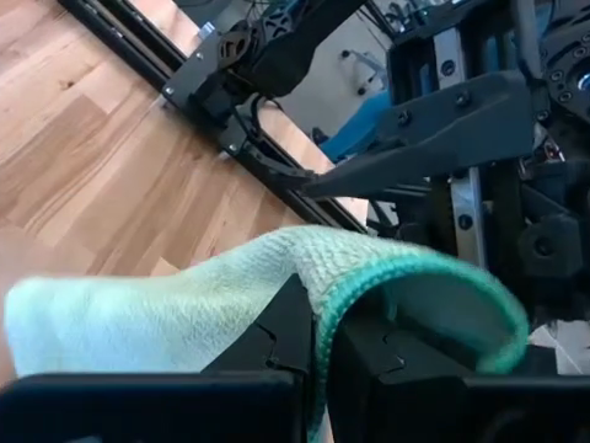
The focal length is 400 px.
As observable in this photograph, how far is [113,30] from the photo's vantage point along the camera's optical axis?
0.481 meters

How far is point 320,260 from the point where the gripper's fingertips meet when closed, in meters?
0.013

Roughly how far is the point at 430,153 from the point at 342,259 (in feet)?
0.277

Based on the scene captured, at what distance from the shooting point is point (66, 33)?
17.68 inches

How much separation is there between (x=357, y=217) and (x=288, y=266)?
2.000 ft

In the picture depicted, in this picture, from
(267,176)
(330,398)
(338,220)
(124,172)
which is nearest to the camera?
(330,398)

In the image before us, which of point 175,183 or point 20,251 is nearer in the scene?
point 20,251

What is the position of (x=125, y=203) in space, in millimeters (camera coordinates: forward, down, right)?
(414, -19, -179)

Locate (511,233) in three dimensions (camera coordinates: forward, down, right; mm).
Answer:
(161, 5, 86)

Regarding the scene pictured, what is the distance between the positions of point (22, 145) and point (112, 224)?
4.21 inches

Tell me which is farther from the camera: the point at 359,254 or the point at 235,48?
the point at 235,48

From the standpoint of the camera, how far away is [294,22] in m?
0.422

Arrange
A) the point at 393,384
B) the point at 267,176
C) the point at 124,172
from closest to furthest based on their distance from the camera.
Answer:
the point at 393,384
the point at 124,172
the point at 267,176

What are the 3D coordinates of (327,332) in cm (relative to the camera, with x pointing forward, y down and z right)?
(8.2, 2.3, 0.7)

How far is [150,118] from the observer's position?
1.603 feet

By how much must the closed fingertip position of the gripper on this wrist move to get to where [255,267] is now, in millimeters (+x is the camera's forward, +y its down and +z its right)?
(11, -6, -19)

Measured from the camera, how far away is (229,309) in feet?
0.381

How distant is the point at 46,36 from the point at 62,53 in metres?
0.023

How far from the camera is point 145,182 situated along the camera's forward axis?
0.443 meters

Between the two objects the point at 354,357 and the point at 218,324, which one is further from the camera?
the point at 218,324

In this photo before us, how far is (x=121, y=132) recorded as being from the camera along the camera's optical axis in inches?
17.64

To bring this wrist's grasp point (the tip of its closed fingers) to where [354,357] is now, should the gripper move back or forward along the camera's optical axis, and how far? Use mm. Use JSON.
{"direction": "back", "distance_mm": 42}

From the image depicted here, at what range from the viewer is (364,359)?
0.208 ft

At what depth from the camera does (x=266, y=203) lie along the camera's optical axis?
0.580m

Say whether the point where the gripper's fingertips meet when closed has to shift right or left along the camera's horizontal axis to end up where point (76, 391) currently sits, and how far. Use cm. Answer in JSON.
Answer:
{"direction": "left", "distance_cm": 2.5}

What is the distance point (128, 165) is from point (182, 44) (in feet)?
0.808
